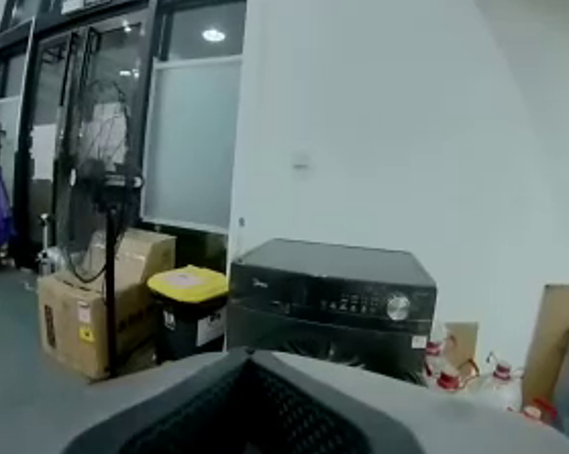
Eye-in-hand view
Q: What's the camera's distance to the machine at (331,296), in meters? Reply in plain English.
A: Looking through the camera, the machine at (331,296) is about 0.9 meters away.
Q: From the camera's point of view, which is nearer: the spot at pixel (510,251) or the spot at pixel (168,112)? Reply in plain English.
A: Looking at the spot at pixel (510,251) and the spot at pixel (168,112), the camera sits closer to the spot at pixel (510,251).
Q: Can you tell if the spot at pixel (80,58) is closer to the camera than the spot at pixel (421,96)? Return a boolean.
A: false
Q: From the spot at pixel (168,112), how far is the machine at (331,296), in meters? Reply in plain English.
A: A straight line from the spot at pixel (168,112) to the machine at (331,296) would be 2.0 meters long.
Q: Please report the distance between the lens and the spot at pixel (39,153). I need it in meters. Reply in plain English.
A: The camera sees the spot at pixel (39,153) at a depth of 2.5 meters.
